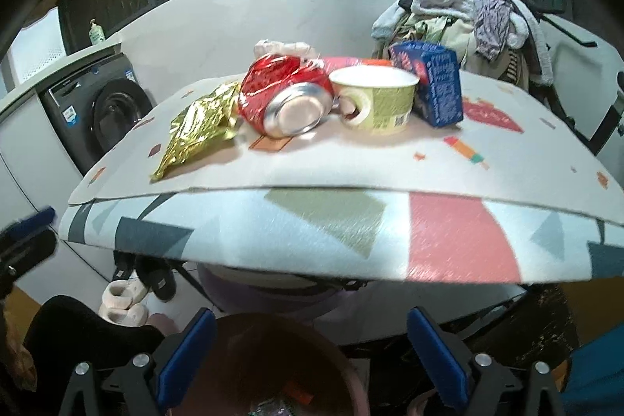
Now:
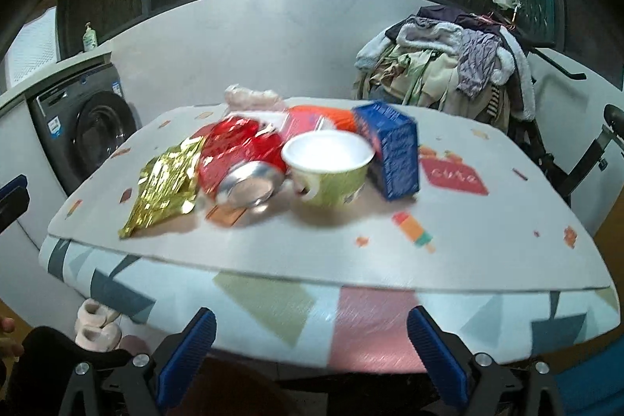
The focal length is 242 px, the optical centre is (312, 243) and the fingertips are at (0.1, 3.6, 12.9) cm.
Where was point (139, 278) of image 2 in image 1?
[174, 212]
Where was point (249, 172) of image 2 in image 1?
[298, 93]
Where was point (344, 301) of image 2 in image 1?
[416, 206]
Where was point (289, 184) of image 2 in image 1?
[334, 117]
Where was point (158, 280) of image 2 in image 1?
[197, 209]
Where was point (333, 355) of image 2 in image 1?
[413, 264]
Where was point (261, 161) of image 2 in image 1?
[310, 83]
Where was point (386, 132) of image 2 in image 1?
[430, 56]
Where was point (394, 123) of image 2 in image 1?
[435, 51]
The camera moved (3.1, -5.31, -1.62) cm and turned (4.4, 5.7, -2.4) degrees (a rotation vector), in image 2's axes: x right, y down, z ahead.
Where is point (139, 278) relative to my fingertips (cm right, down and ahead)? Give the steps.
In image 1: (174, 212)
Lens distortion: too large to triangulate
Estimated depth: about 19.1 cm
Right of the camera: about -16.9 cm
Down from the camera: about 3.5 cm
Offset = (right, down, depth) - fingertips = (-16.9, 3.5, 19.1) - (0.1, 3.6, 12.9) = (-17.0, -0.1, 6.2) cm
Would the fingertips close on that exact spot? no
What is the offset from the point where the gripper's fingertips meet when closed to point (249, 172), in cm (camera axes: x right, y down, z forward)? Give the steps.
In image 1: (298, 93)
Lens distortion: too large to triangulate
Estimated depth: about 19.8 cm
Right of the camera: about -5.4 cm
Down from the camera: about -6.1 cm
Offset = (right, down, depth) - fingertips = (-5.4, -6.1, 19.8) - (0.1, 3.6, 12.9) = (-5.5, -9.7, 6.9) cm
Would the fingertips close on that exact spot? no
